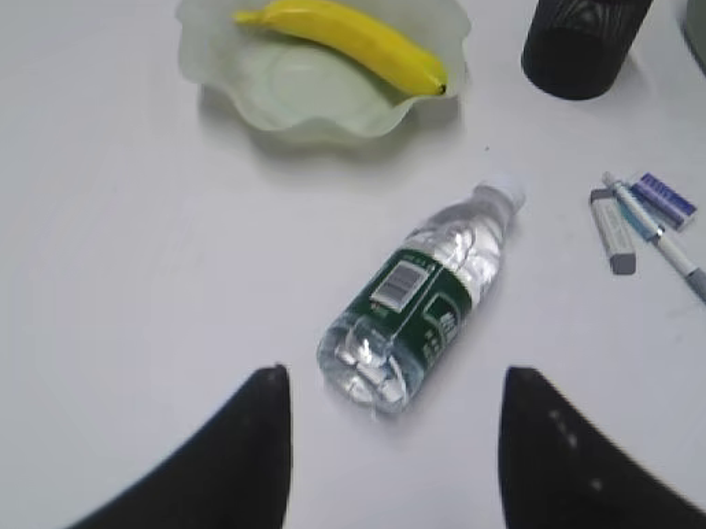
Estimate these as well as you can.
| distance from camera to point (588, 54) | 19 inches |
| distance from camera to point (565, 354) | 16 inches |
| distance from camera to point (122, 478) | 15 inches |
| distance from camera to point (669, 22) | 23 inches |
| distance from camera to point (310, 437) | 15 inches |
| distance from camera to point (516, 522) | 4 inches |
